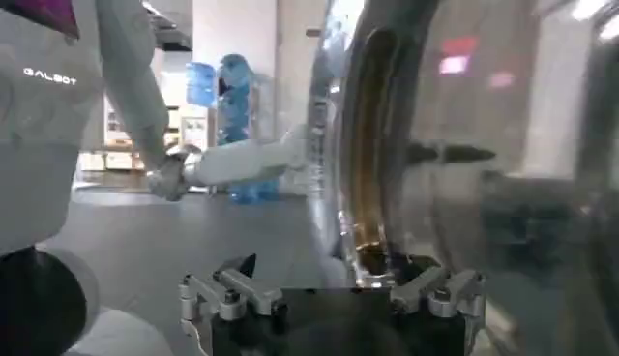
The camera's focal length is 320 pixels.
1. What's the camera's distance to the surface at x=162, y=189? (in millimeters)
The surface at x=162, y=189 is at a depth of 613 mm.
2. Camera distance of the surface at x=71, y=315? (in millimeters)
Along the camera's viewing axis, the surface at x=71, y=315 is 396 mm out.
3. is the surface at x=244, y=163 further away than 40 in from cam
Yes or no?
No.
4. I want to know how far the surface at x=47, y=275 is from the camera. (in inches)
The surface at x=47, y=275 is at a depth of 14.9 in.
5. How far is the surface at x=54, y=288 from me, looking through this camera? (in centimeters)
The estimated depth of the surface at x=54, y=288 from the camera is 38.1 cm.
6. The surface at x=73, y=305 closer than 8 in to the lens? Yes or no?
No.
